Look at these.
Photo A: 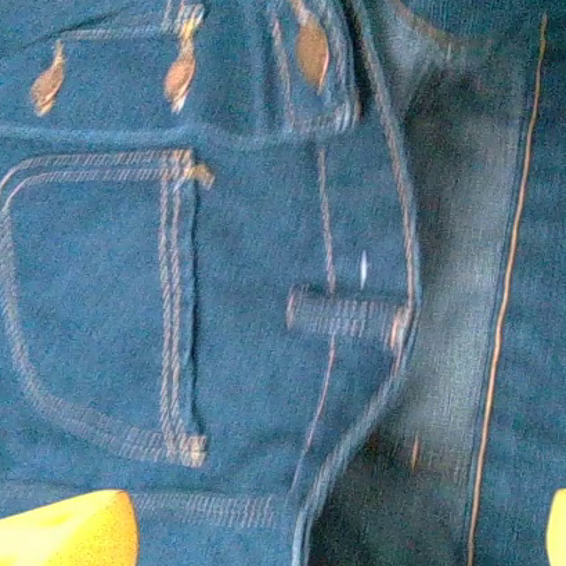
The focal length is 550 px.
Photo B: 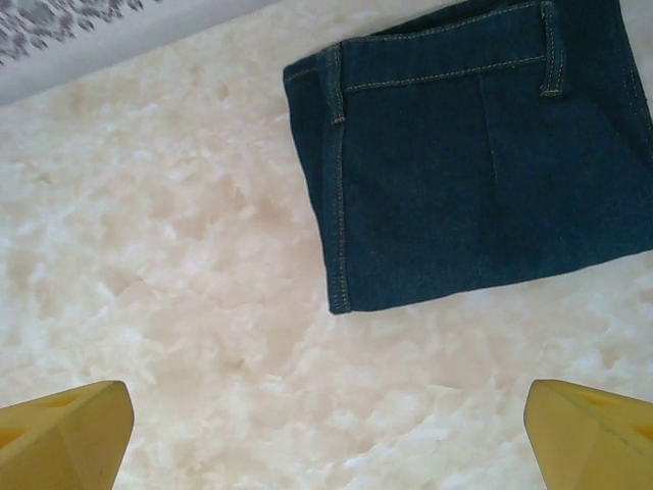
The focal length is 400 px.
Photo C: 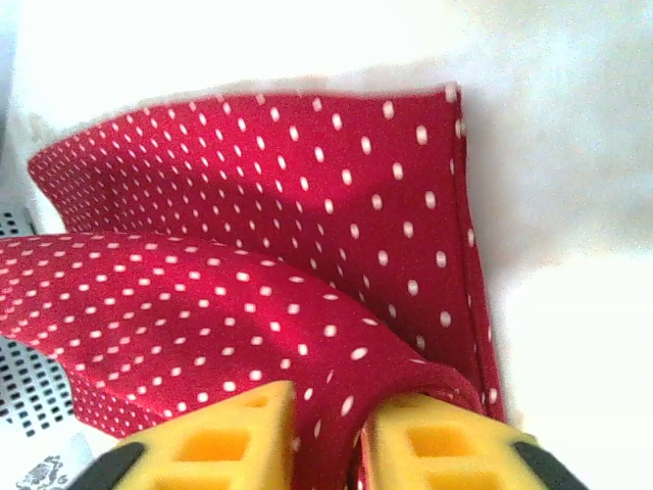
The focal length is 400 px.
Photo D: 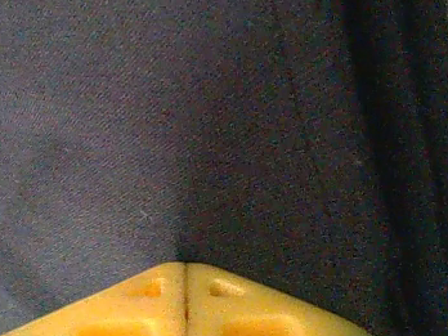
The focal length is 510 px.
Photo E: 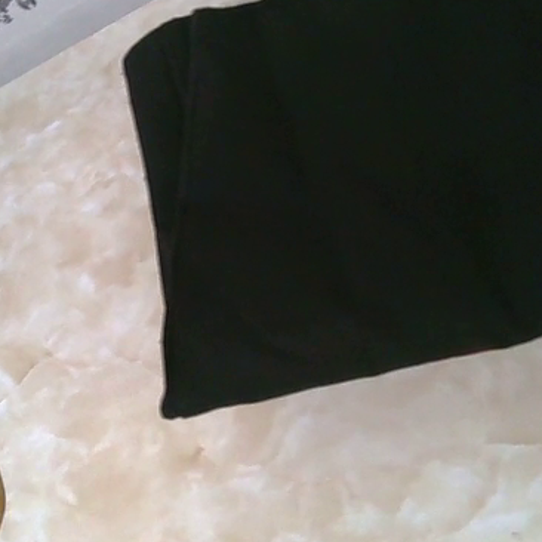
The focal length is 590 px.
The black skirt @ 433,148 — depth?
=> 9.2 inches from the camera.
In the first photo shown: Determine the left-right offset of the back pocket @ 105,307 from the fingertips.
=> It's 4.4 inches left.
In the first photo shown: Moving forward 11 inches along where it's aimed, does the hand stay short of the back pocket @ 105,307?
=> No
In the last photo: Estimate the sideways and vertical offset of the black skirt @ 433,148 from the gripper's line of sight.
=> Move 2.3 inches right and 0.4 inches up to align with the black skirt @ 433,148.
